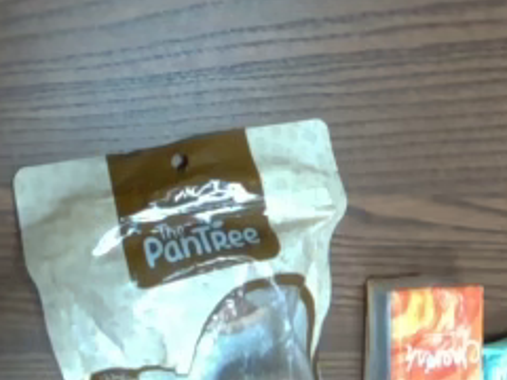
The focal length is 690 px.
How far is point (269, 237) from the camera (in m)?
0.313
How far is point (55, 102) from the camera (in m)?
0.317
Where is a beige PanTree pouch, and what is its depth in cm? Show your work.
Pixel: (174, 231)
Edges: (59, 366), (320, 328)
Apparent size = sqrt((320 - 59)^2 + (366 - 328)^2) = 264 px
True size: about 12.6 cm
Distance = focal length * true size / apparent size = 690 * 12.6 / 264 = 32.9 cm
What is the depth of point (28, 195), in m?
0.312
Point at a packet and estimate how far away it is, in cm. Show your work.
Pixel: (423, 321)
Edges: (366, 358), (480, 362)
Apparent size = sqrt((480 - 366)^2 + (362 - 358)^2) = 114 px
True size: about 5.5 cm
Distance = focal length * true size / apparent size = 690 * 5.5 / 114 = 33.3 cm
